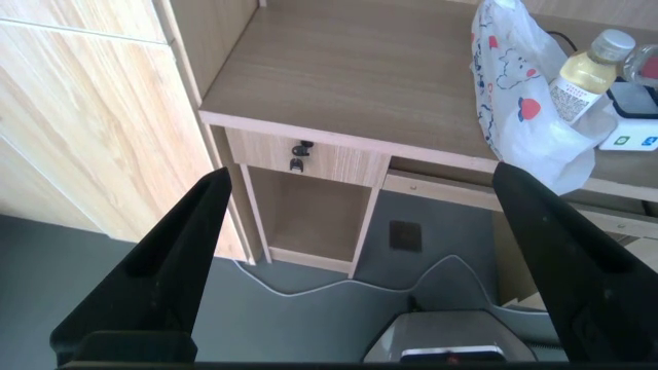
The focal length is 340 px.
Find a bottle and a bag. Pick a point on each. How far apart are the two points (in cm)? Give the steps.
Bottle: at (588, 72), depth ≈ 42.9 cm
Bag: at (519, 57), depth ≈ 46.0 cm
Difference in the image plane ≈ 7.8 cm
Depth difference = 46.0 - 42.9 = 3.1 cm
Straight-line distance = √(difference in the image plane² + depth difference²) = √(7.8² + 3.1²) = 8.4 cm
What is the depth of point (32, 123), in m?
0.72
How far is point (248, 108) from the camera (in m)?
0.55
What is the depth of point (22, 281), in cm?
123.5
